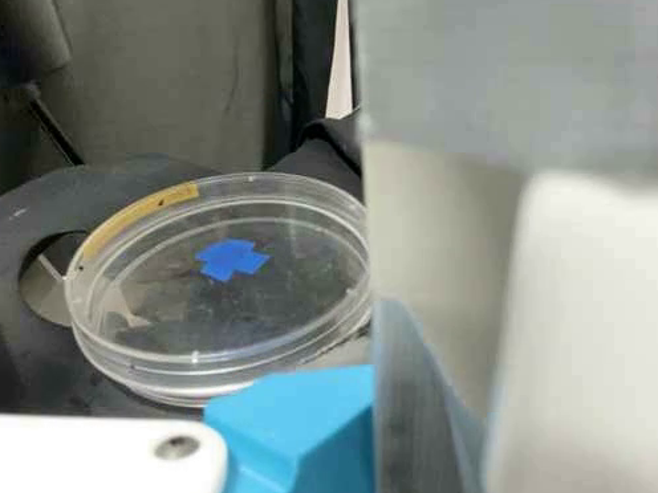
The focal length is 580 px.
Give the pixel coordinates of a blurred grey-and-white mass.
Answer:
(626,358)

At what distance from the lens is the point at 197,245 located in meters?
0.211

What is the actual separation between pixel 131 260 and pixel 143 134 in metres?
0.744

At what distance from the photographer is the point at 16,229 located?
0.800 feet

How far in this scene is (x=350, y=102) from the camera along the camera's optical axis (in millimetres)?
1098

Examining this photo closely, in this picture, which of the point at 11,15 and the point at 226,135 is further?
the point at 226,135

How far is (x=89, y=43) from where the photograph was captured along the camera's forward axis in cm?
80.3

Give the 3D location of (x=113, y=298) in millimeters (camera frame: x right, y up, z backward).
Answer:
(-69, -17, -192)

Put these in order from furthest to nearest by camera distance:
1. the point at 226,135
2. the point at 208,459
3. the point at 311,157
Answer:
1. the point at 226,135
2. the point at 311,157
3. the point at 208,459

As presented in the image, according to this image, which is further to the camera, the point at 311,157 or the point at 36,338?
the point at 311,157

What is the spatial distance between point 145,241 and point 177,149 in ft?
2.510

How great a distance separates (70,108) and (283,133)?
40.5cm

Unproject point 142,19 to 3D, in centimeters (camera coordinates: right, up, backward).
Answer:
(-26.2, 32.3, -83.7)

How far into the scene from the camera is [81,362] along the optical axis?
182 millimetres

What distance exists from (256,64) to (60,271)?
839 millimetres

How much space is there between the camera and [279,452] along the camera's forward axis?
0.070m

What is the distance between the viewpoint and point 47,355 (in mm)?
186

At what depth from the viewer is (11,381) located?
0.181m
